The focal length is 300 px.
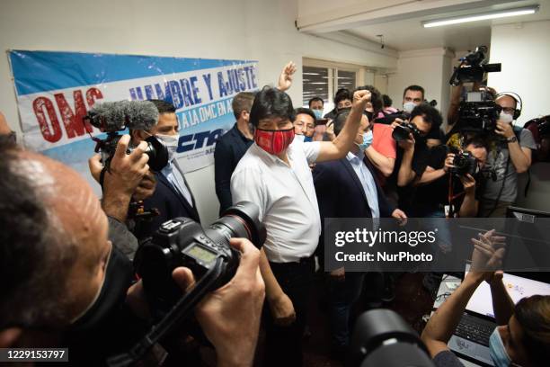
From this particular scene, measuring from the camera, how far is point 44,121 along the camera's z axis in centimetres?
174

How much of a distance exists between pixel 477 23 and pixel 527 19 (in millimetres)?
763

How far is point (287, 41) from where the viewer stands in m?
3.69

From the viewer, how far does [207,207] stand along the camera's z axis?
9.65ft

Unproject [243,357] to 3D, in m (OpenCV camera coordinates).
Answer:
(-0.06, 0.33, 0.56)

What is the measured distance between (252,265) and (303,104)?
4.24 meters

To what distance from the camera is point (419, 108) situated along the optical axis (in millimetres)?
2496

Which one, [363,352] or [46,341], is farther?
[46,341]

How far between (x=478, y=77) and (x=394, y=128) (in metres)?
0.68

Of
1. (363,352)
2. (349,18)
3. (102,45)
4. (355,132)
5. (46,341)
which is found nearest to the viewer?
(363,352)

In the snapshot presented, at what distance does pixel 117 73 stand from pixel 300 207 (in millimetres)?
1628

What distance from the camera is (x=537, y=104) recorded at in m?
4.35

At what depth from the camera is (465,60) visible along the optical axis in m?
2.20

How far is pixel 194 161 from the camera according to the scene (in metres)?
2.75

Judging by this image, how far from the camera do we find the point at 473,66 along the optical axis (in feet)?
7.14

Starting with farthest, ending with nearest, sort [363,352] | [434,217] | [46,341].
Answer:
[434,217], [46,341], [363,352]

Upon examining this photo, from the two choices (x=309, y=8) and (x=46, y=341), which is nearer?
(x=46, y=341)

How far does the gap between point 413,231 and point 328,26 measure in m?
2.67

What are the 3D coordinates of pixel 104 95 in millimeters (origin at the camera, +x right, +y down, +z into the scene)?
(-1143, -588, 2014)

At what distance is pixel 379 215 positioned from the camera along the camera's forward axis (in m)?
2.09

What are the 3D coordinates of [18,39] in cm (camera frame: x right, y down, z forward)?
(-139, -78, 162)

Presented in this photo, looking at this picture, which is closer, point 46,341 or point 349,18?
point 46,341

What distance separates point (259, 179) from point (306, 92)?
4104mm
